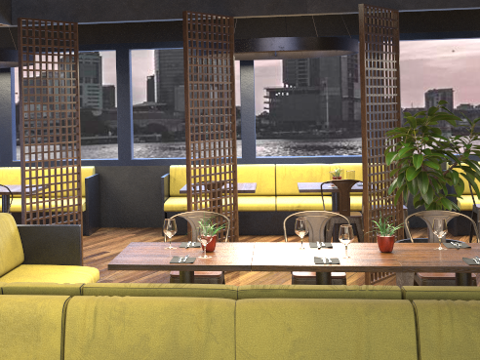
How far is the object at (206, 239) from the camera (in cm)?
569.3
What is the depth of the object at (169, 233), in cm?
607.0
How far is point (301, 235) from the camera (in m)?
5.880
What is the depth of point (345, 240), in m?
5.502
